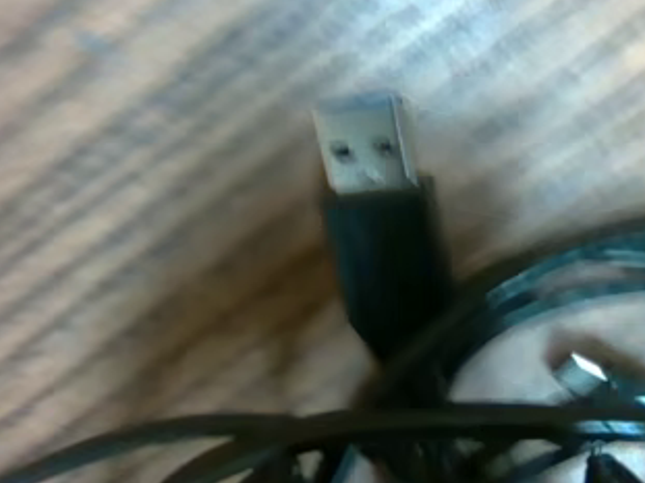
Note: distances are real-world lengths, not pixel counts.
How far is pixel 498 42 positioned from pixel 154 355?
8.5 cm

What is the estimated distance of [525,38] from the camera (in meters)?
0.118

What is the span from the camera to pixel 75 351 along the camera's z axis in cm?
13.3

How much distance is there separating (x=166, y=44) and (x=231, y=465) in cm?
7.6

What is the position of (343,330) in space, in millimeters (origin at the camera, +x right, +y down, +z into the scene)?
(4, 17, 128)

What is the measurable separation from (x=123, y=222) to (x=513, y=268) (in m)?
0.071

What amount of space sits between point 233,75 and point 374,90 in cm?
2.5

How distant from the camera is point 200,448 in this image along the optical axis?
133mm

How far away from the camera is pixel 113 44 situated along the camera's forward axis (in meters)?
0.126

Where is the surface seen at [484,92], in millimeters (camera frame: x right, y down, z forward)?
(29, -27, 120)

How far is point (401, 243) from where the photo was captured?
111 millimetres

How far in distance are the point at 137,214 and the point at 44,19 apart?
0.120 feet

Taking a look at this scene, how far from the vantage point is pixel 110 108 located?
0.418 feet

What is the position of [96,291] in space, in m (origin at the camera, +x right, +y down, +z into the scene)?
(-0.040, 0.009, 0.132)

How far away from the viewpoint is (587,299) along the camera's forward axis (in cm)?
12.1

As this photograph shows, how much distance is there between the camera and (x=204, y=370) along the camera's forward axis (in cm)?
13.1

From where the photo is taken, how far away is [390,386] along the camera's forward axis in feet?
0.395

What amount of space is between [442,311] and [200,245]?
0.046 metres
